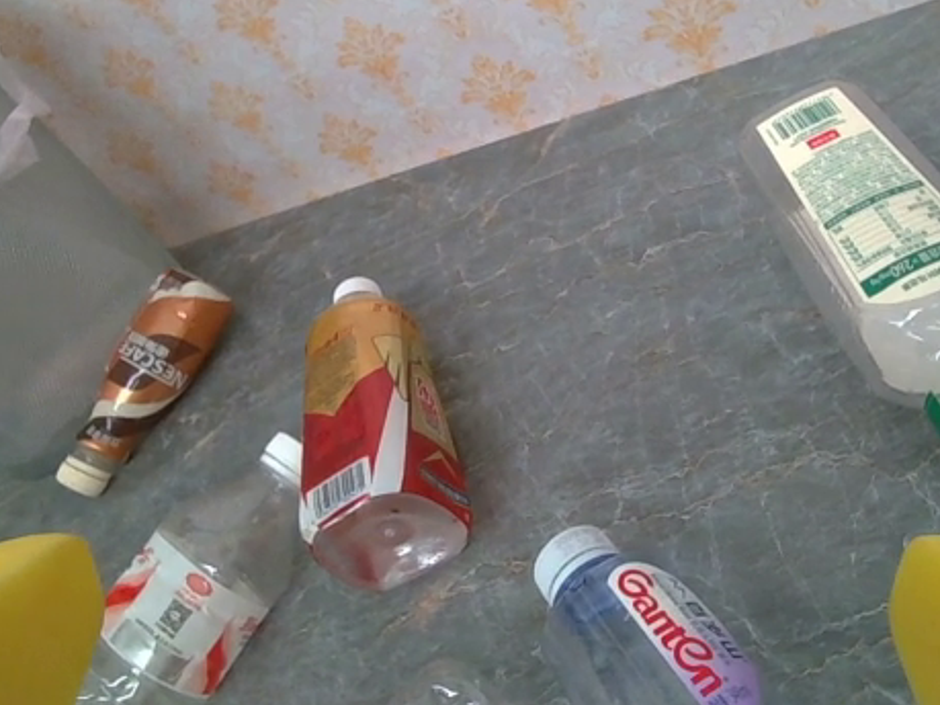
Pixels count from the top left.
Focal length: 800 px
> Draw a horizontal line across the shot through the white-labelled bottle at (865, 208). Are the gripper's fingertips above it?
nope
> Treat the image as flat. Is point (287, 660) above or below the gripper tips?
below
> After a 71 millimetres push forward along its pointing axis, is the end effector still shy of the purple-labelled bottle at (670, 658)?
yep
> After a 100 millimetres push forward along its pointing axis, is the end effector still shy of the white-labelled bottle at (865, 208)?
yep
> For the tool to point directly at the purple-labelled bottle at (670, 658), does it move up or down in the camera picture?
down
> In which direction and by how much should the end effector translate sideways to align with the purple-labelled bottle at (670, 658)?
right by 52 millimetres
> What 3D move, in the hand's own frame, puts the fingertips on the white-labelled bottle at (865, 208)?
right by 136 millimetres, down by 34 millimetres, forward by 204 millimetres
